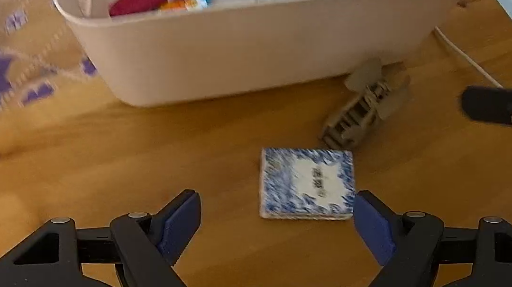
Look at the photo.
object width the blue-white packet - 7 centimetres
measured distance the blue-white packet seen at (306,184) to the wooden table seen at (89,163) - 18 centimetres
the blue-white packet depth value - 26 centimetres
